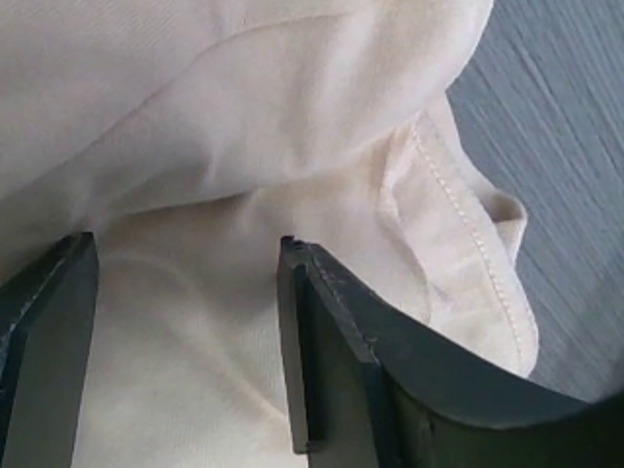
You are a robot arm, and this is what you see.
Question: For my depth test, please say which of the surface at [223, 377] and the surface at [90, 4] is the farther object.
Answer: The surface at [223, 377] is more distant.

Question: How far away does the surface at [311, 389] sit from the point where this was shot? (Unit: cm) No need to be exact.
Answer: That's 13 cm.

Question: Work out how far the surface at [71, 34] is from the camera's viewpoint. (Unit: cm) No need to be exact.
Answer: Around 13 cm.

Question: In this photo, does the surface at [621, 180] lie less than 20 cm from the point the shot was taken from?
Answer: No

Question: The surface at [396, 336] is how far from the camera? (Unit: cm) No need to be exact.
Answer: Looks like 10 cm.

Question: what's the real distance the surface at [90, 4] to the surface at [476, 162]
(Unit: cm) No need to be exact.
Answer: roughly 14 cm

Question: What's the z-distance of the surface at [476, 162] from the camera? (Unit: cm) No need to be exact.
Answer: That's 24 cm.

